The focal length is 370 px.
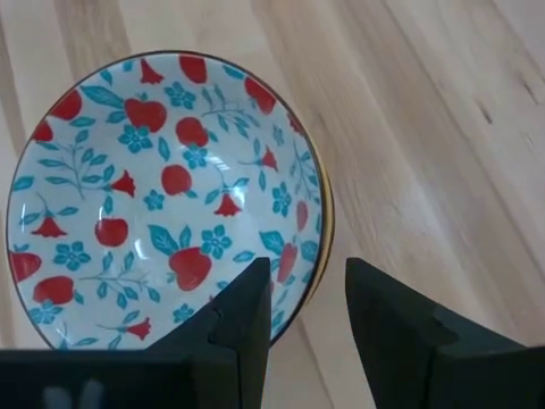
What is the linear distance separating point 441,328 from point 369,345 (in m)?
0.025

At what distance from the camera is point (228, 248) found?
168 mm

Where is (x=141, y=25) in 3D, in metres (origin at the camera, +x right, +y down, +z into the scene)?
(-0.092, -0.125, 0.257)

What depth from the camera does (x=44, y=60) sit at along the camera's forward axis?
265 millimetres

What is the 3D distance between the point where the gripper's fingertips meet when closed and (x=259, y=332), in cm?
3.4

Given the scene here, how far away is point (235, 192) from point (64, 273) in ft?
0.257

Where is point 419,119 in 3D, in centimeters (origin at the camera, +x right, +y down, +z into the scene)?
(8.4, -4.8, 21.0)

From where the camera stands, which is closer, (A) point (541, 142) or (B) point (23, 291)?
(B) point (23, 291)

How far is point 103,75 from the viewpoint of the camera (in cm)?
13.7

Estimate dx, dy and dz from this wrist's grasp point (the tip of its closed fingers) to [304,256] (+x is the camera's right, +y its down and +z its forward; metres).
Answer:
(0.001, -0.001, 0.020)

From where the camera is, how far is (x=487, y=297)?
0.184 meters

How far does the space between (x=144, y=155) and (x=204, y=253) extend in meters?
0.052

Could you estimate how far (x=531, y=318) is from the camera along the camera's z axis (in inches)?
7.05

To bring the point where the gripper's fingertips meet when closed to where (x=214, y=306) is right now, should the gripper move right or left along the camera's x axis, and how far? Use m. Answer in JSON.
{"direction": "left", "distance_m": 0.022}

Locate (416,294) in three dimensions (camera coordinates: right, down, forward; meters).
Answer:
(0.031, 0.020, 0.080)

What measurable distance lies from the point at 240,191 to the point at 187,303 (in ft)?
0.180

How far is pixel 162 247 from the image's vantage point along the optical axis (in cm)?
17.3

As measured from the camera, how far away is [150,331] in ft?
0.490

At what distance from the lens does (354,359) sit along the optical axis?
0.618ft

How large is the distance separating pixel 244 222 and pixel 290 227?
0.026 metres

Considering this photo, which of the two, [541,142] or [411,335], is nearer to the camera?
[411,335]

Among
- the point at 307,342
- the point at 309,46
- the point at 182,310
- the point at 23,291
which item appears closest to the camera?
the point at 23,291

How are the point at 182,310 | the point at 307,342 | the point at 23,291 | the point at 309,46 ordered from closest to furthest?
the point at 23,291
the point at 182,310
the point at 307,342
the point at 309,46

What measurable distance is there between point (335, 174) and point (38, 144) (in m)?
0.144

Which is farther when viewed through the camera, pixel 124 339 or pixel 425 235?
pixel 425 235

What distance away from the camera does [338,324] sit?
19.3cm

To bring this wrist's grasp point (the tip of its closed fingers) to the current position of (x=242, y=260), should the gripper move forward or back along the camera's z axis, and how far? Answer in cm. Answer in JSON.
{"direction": "forward", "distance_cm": 5.7}
